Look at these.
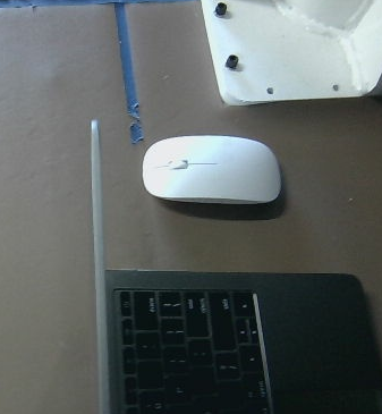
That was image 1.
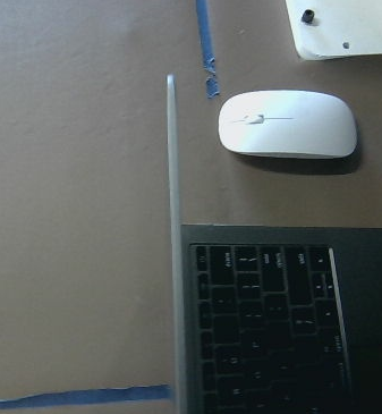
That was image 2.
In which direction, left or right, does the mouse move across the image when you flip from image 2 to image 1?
left
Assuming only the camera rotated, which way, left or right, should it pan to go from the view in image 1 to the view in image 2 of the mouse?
left
